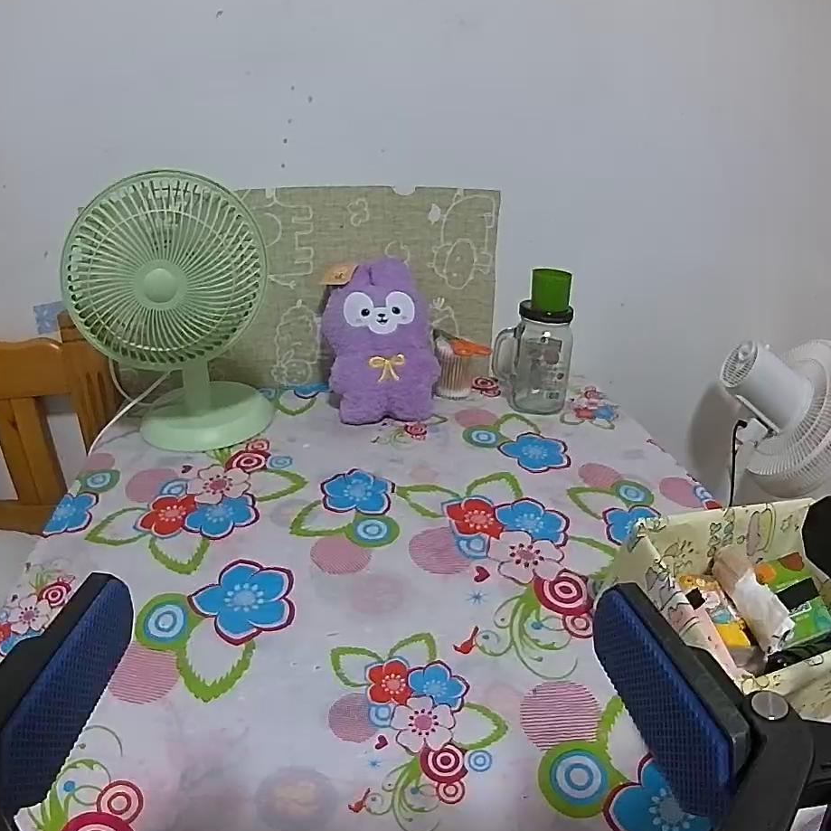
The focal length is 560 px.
If the green lid seen at (552, 291) rolls and bumps the purple plush toy seen at (379, 354), does the purple plush toy seen at (379, 354) get pushed left or right as the camera sees it?
Answer:
left
If the green desk fan seen at (174, 322) should be pushed toward the green lid seen at (552, 291), do the fingers go on its left or right side in the camera image?
Answer:
left
To crop the purple plush toy seen at (379, 354) out of this picture while leaving the green desk fan seen at (174, 322) in, which edge, left or right, should the crop come from?
Answer:
right
